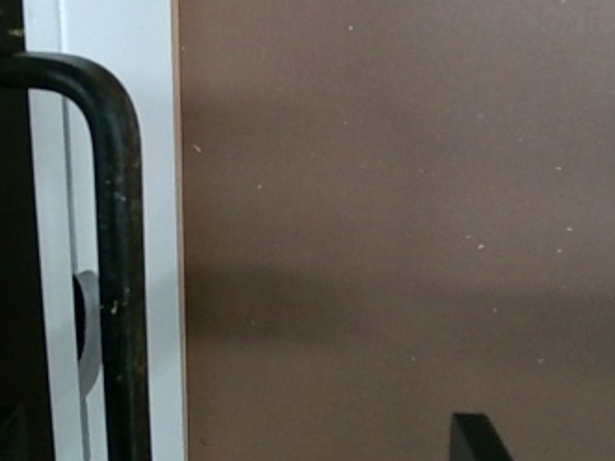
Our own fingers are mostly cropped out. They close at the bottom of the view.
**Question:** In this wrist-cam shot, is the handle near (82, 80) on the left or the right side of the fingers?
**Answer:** left

